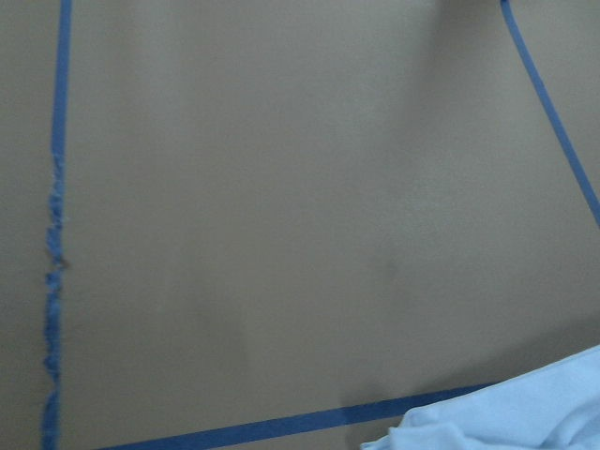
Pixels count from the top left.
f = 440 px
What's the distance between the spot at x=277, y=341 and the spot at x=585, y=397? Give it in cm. 20.0
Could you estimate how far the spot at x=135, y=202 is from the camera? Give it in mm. 305
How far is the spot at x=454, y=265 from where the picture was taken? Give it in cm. 30.6
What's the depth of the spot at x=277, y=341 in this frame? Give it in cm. 27.7
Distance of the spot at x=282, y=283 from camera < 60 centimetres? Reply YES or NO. YES
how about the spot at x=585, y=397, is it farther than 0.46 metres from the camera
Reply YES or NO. NO
